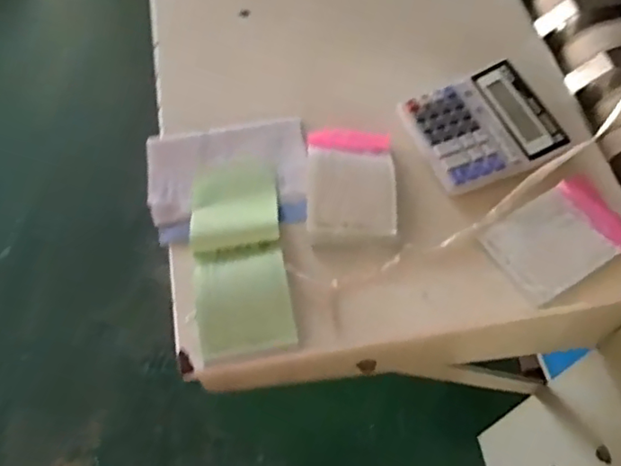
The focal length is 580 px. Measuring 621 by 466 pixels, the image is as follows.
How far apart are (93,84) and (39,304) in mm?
783

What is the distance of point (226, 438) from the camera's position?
142.1 cm

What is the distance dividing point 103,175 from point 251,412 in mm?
875

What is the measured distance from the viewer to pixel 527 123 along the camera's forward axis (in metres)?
0.74

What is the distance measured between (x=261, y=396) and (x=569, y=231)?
958 millimetres

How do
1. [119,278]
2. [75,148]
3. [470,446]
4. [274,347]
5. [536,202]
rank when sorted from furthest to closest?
1. [75,148]
2. [119,278]
3. [470,446]
4. [536,202]
5. [274,347]

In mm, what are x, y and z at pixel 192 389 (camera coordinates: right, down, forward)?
(-298, 394, 1450)

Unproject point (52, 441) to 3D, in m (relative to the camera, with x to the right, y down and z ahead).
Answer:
(-0.639, 0.516, 1.404)

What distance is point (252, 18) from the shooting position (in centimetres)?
90.5

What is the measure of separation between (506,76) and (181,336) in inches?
21.02

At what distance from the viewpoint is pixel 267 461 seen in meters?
1.40

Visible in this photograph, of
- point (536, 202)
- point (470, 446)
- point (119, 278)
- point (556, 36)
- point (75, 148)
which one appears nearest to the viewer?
point (536, 202)

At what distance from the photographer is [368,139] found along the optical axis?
74.4 centimetres

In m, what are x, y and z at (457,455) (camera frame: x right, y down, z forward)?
(0.342, 0.518, 1.368)

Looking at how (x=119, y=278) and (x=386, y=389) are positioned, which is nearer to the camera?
(x=386, y=389)

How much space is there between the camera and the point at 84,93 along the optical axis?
6.221ft

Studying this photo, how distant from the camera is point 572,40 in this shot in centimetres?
84.5

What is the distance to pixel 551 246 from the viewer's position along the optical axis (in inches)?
26.52

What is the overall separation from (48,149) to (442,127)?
1458 millimetres

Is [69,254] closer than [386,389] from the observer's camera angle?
No

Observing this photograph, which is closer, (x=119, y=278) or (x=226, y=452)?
(x=226, y=452)

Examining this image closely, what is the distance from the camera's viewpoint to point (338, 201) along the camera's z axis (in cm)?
69.9

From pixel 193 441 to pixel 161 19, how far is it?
3.284 ft
